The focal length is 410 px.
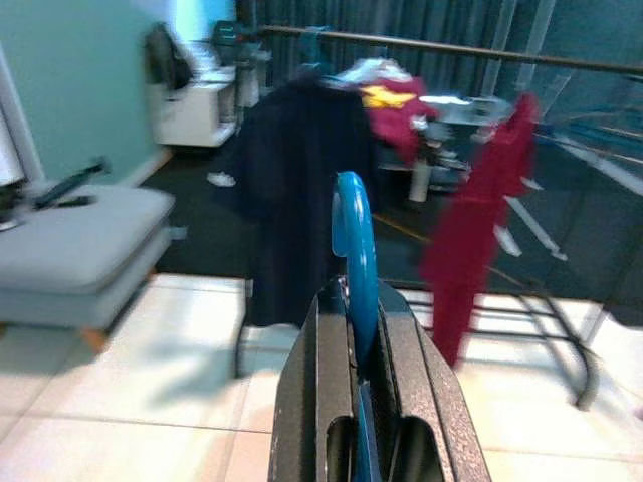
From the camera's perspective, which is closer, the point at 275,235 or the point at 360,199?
the point at 360,199

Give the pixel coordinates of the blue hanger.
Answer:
(354, 242)

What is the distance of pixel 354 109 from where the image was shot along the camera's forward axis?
90.4 cm

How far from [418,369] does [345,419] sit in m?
0.02

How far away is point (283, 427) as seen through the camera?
65mm

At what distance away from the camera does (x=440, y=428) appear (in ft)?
0.21

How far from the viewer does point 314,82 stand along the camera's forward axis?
84.1 cm

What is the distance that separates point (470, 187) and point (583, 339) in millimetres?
721

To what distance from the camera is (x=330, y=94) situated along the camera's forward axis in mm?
864

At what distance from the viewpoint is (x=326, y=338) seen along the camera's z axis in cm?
7.4

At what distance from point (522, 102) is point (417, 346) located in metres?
0.95

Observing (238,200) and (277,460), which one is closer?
(277,460)

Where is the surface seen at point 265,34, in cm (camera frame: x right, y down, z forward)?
(-11.8, -42.0, 85.8)

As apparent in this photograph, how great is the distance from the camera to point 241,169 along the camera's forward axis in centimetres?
82.8

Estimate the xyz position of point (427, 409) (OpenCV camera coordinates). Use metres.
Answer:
(0.017, 0.029, 0.066)

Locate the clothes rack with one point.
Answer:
(442, 48)

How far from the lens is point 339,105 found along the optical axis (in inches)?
34.82

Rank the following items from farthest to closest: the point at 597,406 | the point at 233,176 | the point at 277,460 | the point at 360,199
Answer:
1. the point at 597,406
2. the point at 233,176
3. the point at 360,199
4. the point at 277,460

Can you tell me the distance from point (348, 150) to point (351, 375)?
89.7 cm
